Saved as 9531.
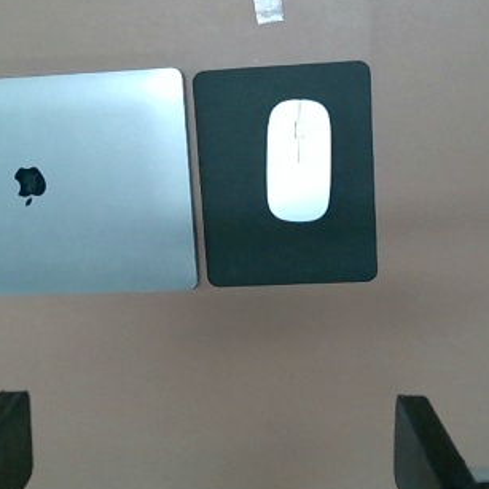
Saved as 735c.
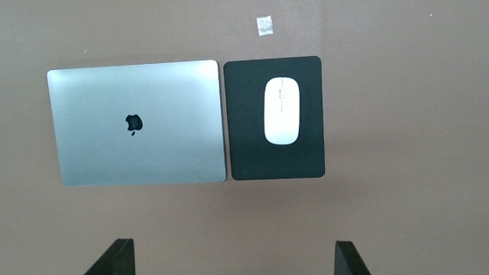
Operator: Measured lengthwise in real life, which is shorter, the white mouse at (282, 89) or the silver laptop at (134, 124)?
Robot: white mouse
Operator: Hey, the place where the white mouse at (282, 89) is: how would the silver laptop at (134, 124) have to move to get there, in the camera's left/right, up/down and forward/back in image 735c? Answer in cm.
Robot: right 25; up 6; back 2
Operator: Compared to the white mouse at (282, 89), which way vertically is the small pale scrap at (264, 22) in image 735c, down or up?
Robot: up
